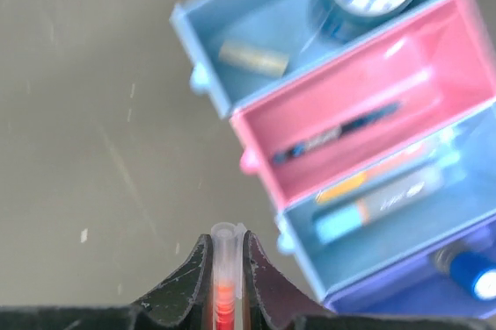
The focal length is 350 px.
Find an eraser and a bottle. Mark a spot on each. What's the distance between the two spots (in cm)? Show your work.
Eraser: at (252, 58), depth ≈ 27.2 cm
Bottle: at (477, 276), depth ≈ 25.7 cm
Gap in the image plane ≈ 24.0 cm
Depth gap = 27.2 - 25.7 = 1.5 cm
Total distance = √(gap in the image plane² + depth gap²) = √(24.0² + 1.5²) = 24.0 cm
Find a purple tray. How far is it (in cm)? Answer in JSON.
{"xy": [397, 290], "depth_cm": 32.7}
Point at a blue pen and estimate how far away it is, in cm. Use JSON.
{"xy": [336, 132], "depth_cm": 29.7}
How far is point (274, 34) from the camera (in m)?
0.29
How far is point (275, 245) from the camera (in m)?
0.32
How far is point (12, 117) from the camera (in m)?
0.31
